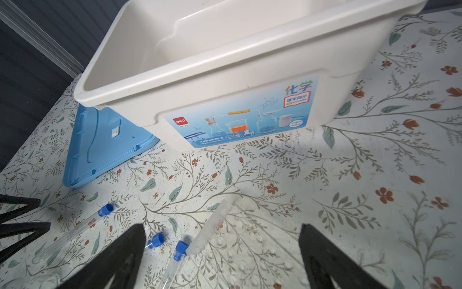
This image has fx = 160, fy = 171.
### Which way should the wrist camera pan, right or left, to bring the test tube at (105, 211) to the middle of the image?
Left

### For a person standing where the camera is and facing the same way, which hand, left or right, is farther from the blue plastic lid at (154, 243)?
Right

